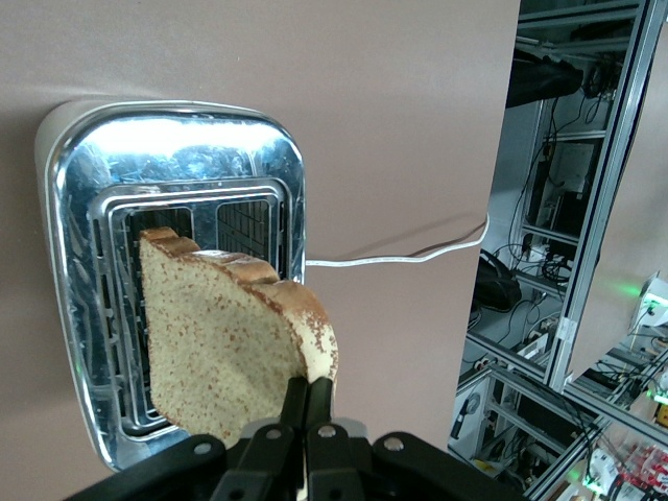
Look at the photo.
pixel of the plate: Not in this picture
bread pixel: (224,334)
